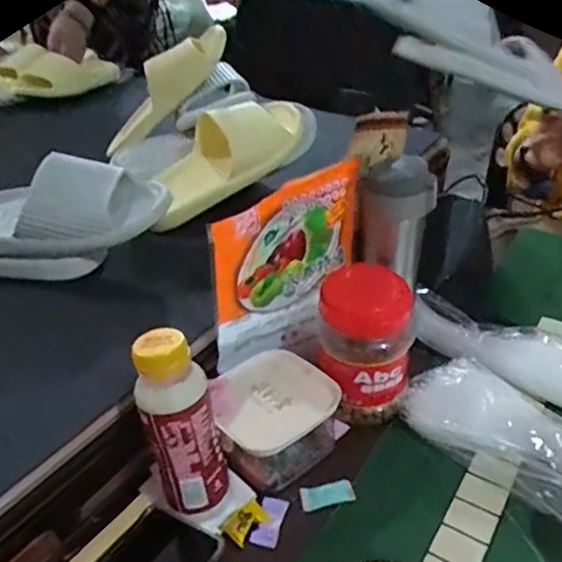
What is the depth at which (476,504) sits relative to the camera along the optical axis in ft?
1.670

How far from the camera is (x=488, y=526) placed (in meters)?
0.493

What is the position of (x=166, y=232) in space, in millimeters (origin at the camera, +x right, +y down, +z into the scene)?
(-132, -56, 683)

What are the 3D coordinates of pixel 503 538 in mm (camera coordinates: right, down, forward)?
(180, 207, 478)

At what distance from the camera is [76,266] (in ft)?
2.111

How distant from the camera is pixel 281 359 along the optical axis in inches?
22.80

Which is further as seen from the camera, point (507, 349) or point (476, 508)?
point (507, 349)

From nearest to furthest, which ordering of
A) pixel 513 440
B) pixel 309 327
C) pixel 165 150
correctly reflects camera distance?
pixel 513 440 → pixel 309 327 → pixel 165 150

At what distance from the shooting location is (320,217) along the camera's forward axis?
1.858ft

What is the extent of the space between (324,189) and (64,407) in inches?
22.74

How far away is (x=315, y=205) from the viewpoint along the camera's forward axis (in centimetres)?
55.5

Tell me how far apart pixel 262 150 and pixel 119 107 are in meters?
0.865

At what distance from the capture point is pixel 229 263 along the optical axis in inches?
19.92

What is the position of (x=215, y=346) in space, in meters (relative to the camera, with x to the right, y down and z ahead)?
(-0.062, 0.061, 0.561)

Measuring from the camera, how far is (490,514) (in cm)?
50.2

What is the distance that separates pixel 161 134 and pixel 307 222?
0.368m

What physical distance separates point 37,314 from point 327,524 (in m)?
0.419

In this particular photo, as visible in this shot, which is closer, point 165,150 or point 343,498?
point 343,498

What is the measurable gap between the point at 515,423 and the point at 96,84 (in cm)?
115.5

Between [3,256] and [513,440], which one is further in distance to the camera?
[3,256]

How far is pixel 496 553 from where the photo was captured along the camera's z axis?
1.539ft

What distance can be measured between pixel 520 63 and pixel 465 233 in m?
0.215

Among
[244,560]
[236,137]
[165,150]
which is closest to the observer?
[244,560]
